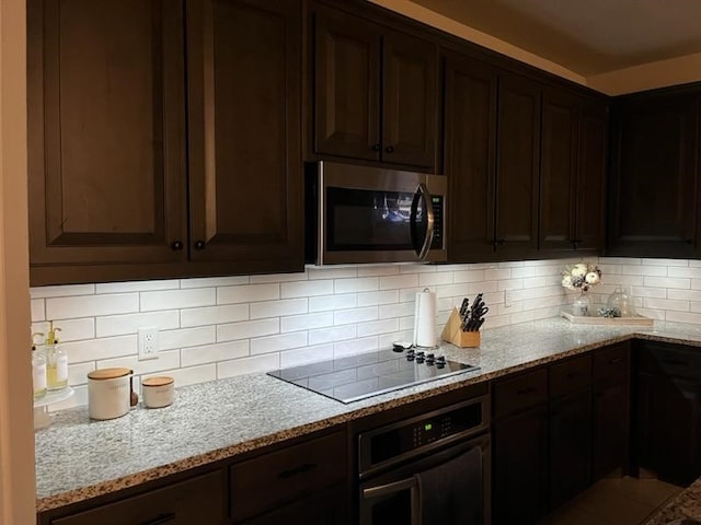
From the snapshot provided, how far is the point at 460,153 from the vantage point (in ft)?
8.29

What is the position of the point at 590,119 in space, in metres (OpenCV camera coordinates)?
(1.52, -0.90, 3.33)

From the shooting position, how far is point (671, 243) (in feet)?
10.8

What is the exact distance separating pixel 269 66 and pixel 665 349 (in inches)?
106

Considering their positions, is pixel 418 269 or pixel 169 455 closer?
pixel 169 455

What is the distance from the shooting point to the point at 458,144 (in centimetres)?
251

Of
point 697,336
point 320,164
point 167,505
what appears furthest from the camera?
point 697,336

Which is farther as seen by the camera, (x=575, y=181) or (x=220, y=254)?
(x=575, y=181)

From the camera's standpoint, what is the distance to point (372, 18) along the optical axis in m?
2.12

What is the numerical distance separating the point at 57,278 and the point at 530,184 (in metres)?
2.38

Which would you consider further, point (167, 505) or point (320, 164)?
point (320, 164)

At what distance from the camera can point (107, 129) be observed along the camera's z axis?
146 cm

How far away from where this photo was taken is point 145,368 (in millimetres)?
1882

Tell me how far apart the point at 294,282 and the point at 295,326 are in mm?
193

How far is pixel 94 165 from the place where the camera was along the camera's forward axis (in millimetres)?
1442

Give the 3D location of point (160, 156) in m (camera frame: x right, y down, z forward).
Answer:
(-0.57, -0.31, 1.56)

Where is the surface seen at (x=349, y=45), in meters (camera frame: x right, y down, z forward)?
(0.00, -0.85, 2.06)

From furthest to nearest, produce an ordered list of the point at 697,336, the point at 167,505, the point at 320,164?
the point at 697,336 → the point at 320,164 → the point at 167,505

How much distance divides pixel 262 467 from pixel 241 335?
2.34 ft

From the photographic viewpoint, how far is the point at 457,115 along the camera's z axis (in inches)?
98.3

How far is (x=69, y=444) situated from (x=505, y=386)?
1692 mm

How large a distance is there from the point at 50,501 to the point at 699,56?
4.11 metres

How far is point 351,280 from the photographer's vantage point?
2504 millimetres
